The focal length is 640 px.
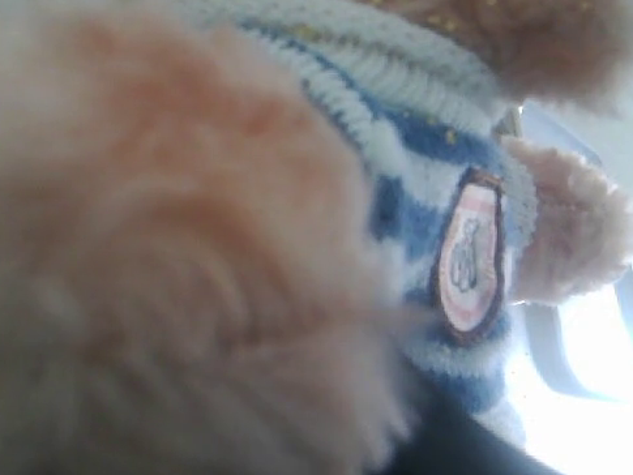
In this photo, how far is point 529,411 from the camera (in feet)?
1.489

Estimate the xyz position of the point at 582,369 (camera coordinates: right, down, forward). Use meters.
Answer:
(0.213, 0.106, 0.531)

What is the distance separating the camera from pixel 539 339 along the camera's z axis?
19.56 inches

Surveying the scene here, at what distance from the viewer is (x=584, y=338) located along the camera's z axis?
1.830 ft

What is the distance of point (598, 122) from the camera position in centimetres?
80.5

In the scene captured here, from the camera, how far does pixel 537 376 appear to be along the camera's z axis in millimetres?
477

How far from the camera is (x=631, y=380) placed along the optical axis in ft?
1.953

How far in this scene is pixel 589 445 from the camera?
497mm

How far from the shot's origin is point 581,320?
56.6 cm

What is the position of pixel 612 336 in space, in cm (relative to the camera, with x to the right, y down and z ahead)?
(27.0, 8.9, 60.5)

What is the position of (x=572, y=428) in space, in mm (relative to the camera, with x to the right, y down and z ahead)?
(188, 140, 489)

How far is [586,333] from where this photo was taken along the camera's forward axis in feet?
1.846
